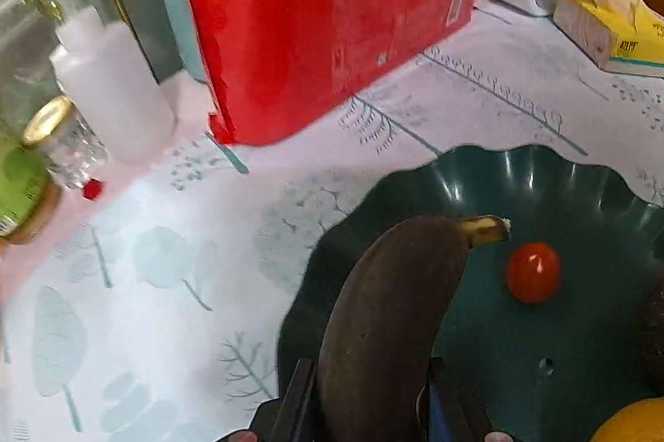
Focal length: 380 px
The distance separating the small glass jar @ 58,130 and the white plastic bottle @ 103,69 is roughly 0.069 metres.
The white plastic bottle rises 0.115 metres from the table.
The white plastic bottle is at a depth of 0.178 metres.
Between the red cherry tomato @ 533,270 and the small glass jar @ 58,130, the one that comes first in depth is the red cherry tomato.
